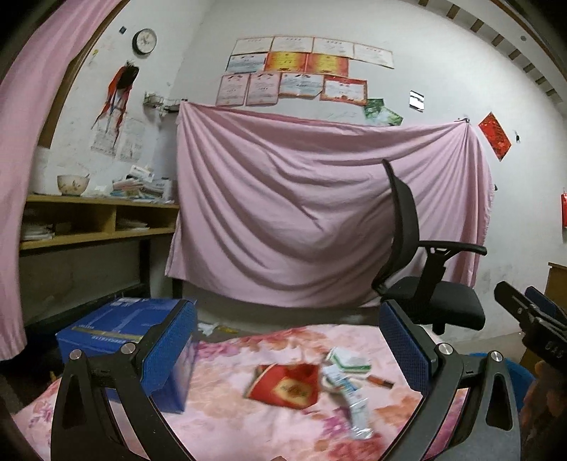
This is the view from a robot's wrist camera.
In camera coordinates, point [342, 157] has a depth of 1.04 meters.
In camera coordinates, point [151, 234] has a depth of 0.91 meters.
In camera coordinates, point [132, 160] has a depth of 1.02 meters.
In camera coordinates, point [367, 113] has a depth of 1.05 meters.
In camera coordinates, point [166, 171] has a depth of 1.18 meters.
